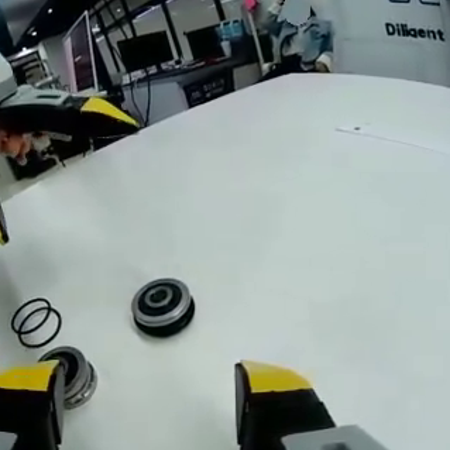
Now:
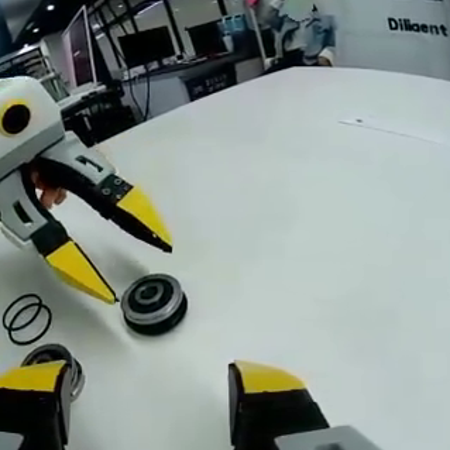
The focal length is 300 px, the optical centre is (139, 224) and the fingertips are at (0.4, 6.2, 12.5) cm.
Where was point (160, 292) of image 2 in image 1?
[169, 296]
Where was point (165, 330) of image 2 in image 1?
[173, 332]
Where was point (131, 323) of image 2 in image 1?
[141, 326]
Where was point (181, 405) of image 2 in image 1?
[186, 407]
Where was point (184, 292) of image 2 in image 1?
[191, 296]
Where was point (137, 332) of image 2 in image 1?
[147, 334]
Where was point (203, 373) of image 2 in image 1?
[208, 375]
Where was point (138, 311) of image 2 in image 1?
[148, 313]
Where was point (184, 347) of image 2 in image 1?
[191, 349]
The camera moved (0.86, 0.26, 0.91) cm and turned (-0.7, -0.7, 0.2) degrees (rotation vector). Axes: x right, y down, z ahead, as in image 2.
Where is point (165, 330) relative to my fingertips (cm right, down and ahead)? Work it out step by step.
In image 1: (173, 332)
Lens distortion: small
Without the rotation = (173, 332) rotated by (0.7, 0.7, -0.2) degrees = (177, 328)
Disparity in x = 177 - 165 = 12 px
Pixels from centre = 177 - 139 = 38 px
Depth = (focal length * move right - pixels from centre * move ahead) / disparity = (300 * 0.86 - 38 * 0.91) / 12 = (258 - 34.58) / 12 = 223.42 / 12 = 18.6 cm
Right of the camera: about 1.6 cm
Down from the camera: about 6.9 cm
Offset = (right, down, depth) - fingertips = (1.6, 6.9, 18.6) - (0.4, 6.2, 12.5) = (1.2, 0.7, 6.1) cm
Between the fingers? no
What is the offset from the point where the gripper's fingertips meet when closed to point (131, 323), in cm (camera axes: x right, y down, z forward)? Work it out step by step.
In image 1: (141, 326)
Lens distortion: small
Without the rotation = (141, 326) rotated by (0.7, 0.7, -0.2) degrees = (145, 322)
Disparity in x = 145 - 131 = 14 px
Pixels from centre = 145 - 139 = 6 px
Depth = (focal length * move right - pixels from centre * move ahead) / disparity = (300 * 0.86 - 6 * 0.91) / 14 = (258 - 5.46) / 14 = 252.54 / 14 = 18.0 cm
Right of the camera: about -0.5 cm
Down from the camera: about 6.2 cm
Offset = (right, down, depth) - fingertips = (-0.5, 6.2, 18.0) - (0.4, 6.2, 12.5) = (-0.9, 0.0, 5.5) cm
Between the fingers? no
